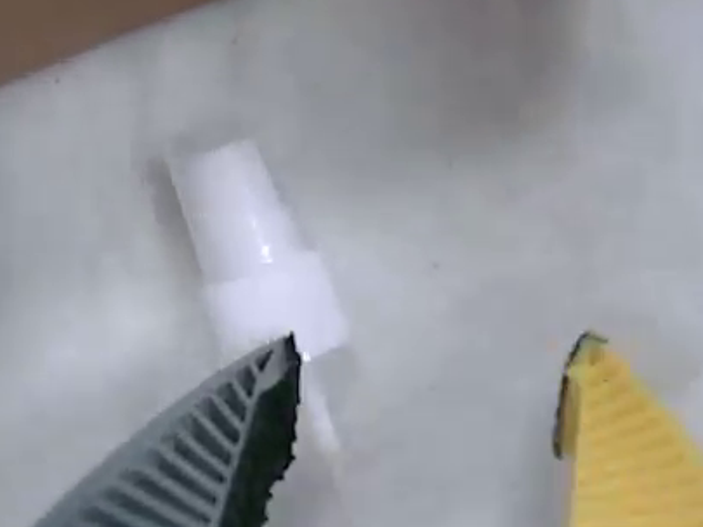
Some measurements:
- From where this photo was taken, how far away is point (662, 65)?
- 14.0 cm
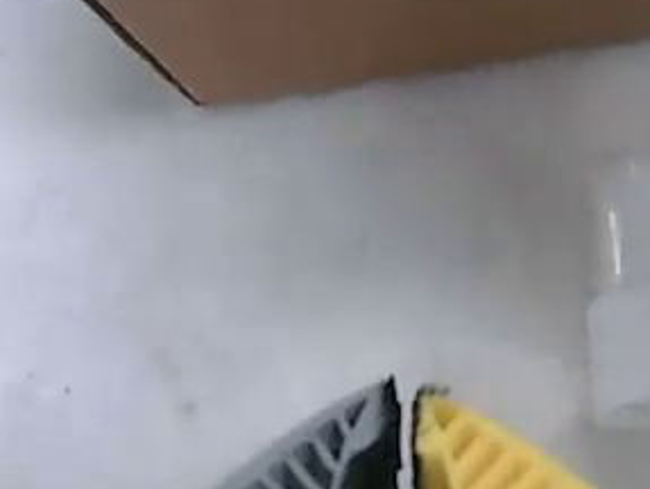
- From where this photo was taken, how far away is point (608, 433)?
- 15.9 cm
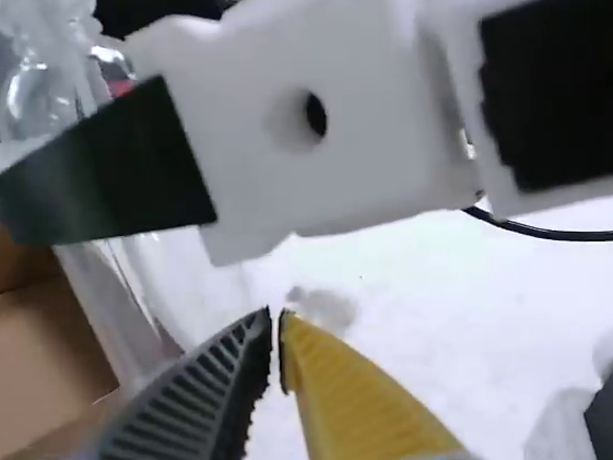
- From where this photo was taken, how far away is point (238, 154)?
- 7.9 cm
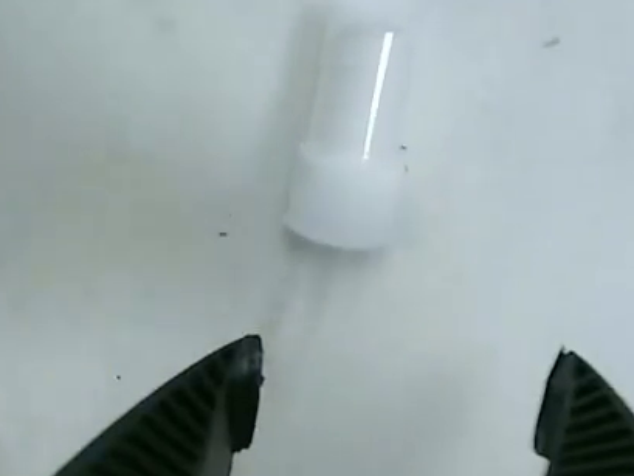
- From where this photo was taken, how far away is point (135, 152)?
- 15.8 cm
